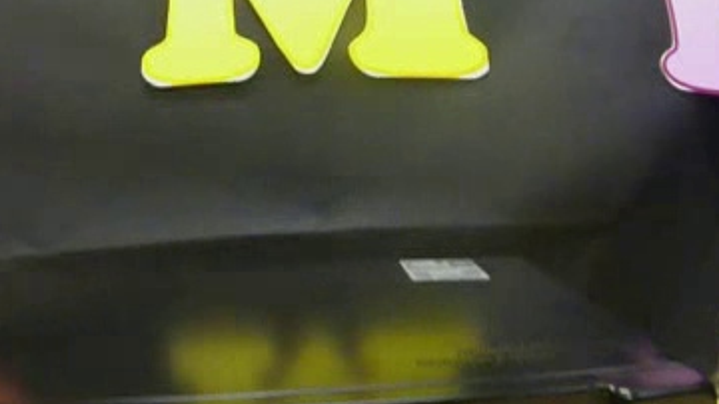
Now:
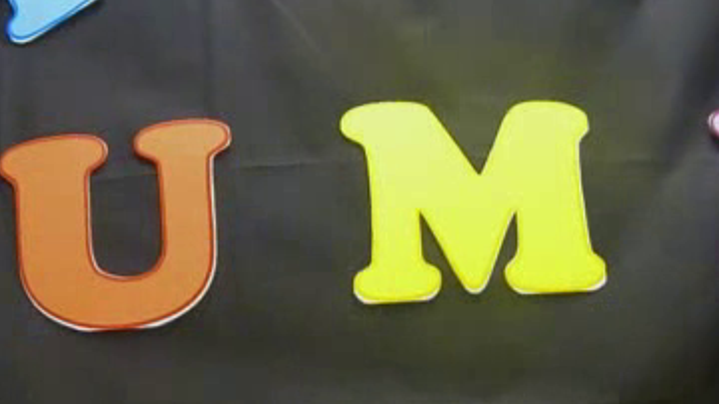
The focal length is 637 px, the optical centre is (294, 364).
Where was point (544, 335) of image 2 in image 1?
[406, 134]
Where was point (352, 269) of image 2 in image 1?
[141, 46]
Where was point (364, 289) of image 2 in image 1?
[156, 69]
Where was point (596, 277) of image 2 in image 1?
[475, 63]
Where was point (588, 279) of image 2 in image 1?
[464, 64]
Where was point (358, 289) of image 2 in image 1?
[148, 69]
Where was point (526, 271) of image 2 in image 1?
[378, 49]
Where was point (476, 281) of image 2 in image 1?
[309, 59]
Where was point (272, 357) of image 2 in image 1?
[28, 167]
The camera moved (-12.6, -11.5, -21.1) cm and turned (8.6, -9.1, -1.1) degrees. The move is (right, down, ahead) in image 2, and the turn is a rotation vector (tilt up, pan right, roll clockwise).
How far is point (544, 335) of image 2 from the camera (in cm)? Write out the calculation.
Match in image 1: (406, 134)
Lens distortion: too large to triangulate
Depth ≈ 78.3 cm
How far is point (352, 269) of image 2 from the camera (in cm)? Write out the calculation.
Match in image 1: (141, 46)
Lens distortion: too large to triangulate
Depth ≈ 79.2 cm
